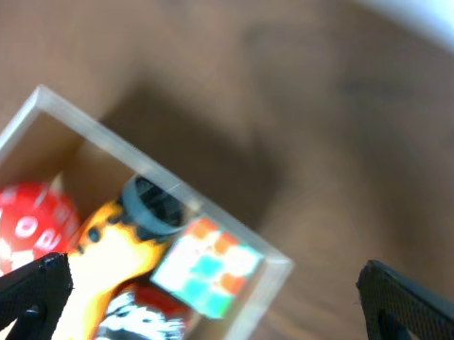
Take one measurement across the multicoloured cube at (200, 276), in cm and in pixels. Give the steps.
True span ≈ 5.8 cm
Opposite edges: (184, 301), (229, 234)
Apparent span = √((229 - 184)² + (301 - 234)²) = 81 px
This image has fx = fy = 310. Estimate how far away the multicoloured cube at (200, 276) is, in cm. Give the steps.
Depth = focal length · true span / apparent span = 310 · 5.8 / 81 = 22.2 cm
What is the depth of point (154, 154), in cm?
29.0
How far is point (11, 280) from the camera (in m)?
0.076
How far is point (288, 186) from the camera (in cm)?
29.5
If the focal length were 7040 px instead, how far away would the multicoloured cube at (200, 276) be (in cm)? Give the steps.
Depth = focal length · true span / apparent span = 7040 · 5.8 / 81 = 504.1 cm
